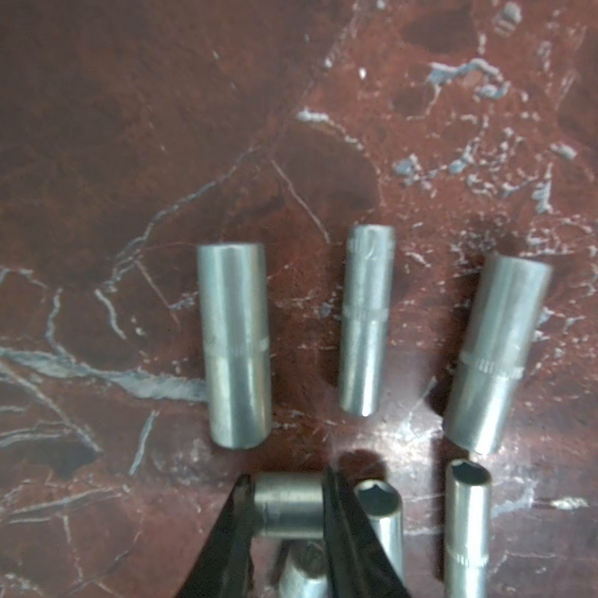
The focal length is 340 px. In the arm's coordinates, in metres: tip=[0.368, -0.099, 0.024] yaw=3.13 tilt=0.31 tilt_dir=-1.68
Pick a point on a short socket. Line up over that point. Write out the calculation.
Short socket: pixel (289, 509)
Going straight down, the gripper lands at: (290, 487)
Gap right in the picture ~ 0.000 m
Gap up in the picture ~ -0.002 m
Picture right, in the arm's axes = (cos(yaw), sin(yaw)) = (cos(3.13), sin(3.13)) = (-1.000, 0.012)
Picture up, in the arm's axes = (-sin(yaw), cos(yaw)) = (-0.012, -1.000)
Move = gap right * picture right + gap up * picture up = 0.000 * (-1.000, 0.012) + (-0.002) * (-0.012, -1.000) = (0.000, 0.002) m
New position = tip + move = (0.368, -0.099) + (0.000, 0.002) = (0.368, -0.097) m
Distance to move = sqrt(0.000**2 + 0.002**2) = 0.002 m
Already lined up (within 0.02 m)? 0.002 < 0.02, so yes
